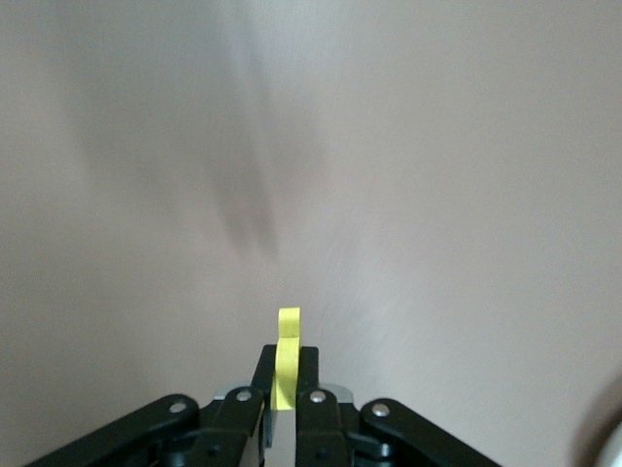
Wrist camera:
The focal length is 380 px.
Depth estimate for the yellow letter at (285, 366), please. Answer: 13.9 centimetres
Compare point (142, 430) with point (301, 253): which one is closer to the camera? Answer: point (142, 430)
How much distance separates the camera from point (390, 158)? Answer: 22.2 centimetres
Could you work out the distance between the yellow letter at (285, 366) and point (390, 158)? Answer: 13.7 centimetres
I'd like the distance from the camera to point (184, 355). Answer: 24.5 centimetres
